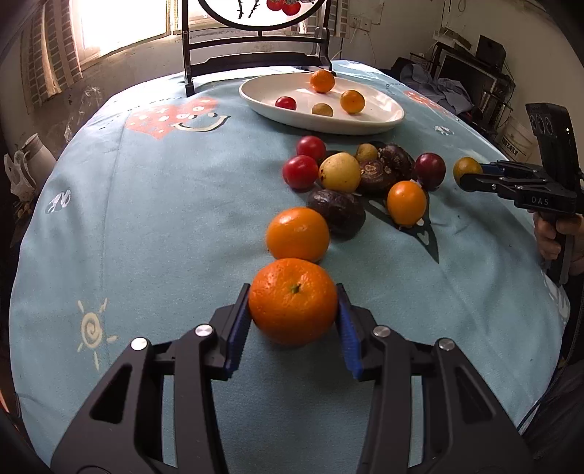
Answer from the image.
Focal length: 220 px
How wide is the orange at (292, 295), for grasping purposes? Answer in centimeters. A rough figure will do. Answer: Close to 4 cm.
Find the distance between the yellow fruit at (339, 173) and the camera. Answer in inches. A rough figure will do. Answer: 7 in or so.
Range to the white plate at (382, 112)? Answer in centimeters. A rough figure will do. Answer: 32 cm.
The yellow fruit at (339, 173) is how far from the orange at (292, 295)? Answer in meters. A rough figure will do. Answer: Roughly 0.11 m in a straight line.
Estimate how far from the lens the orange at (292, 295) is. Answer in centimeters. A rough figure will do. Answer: Roughly 9 cm.
